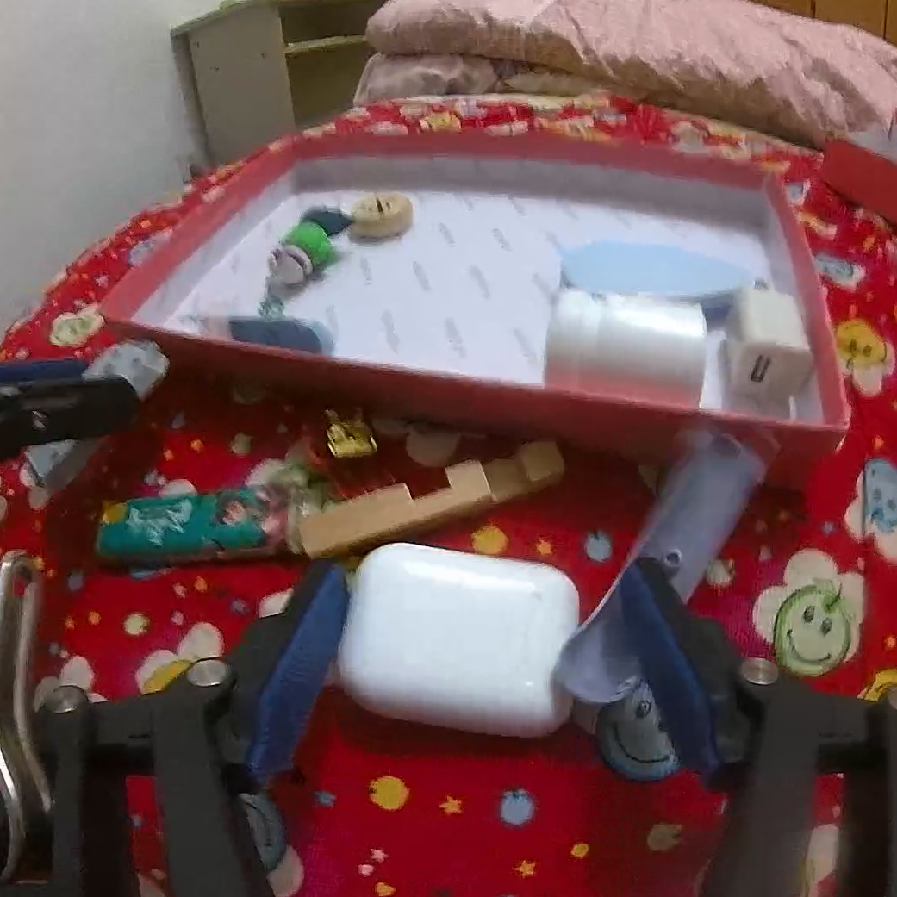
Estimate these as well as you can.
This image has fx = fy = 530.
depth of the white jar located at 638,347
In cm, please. 13.4 cm, roughly.
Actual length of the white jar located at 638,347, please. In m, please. It's 0.043 m long.
